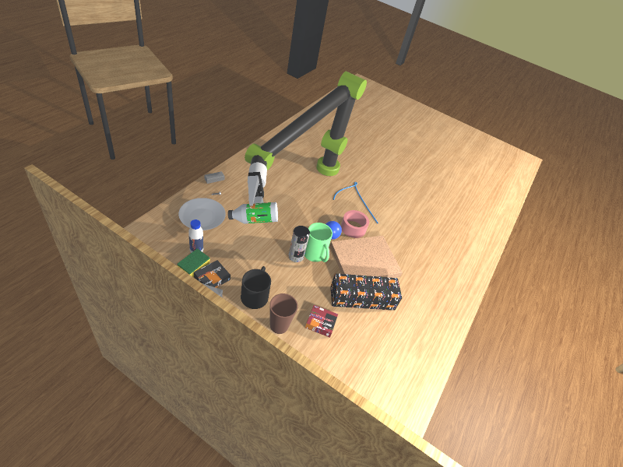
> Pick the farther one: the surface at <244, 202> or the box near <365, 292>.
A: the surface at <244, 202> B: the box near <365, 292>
A
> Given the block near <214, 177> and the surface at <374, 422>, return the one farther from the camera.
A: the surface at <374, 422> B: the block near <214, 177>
B
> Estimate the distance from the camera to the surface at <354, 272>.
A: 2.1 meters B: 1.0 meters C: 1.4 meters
C
